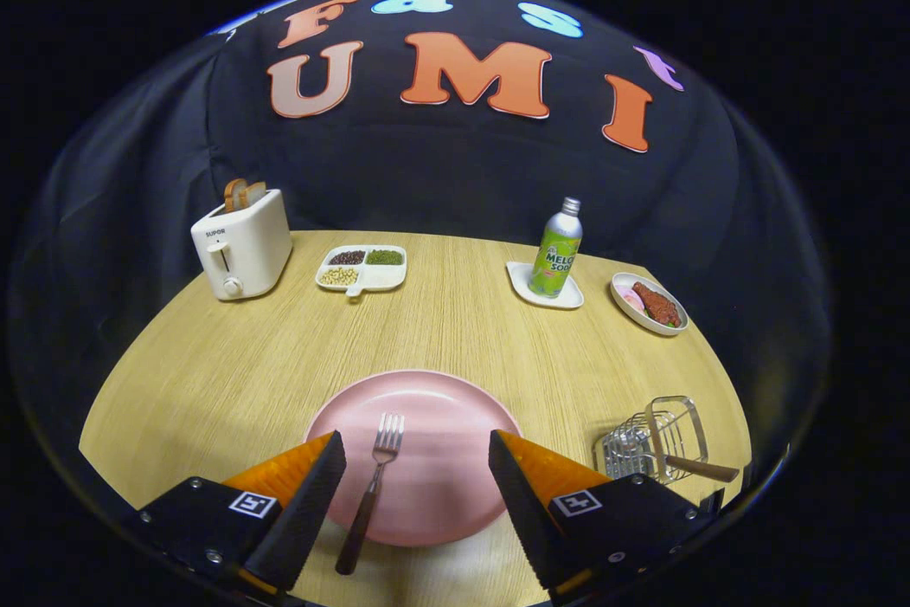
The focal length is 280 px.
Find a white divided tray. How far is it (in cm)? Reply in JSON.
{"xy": [379, 275], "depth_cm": 47.0}
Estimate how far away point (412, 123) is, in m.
0.509
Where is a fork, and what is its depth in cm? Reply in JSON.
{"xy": [390, 429], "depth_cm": 25.6}
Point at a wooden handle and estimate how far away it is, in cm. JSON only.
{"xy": [363, 522], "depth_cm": 15.7}
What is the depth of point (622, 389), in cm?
30.0
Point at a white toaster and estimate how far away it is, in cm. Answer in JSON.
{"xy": [240, 239], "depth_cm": 35.2}
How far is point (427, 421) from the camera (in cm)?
26.7
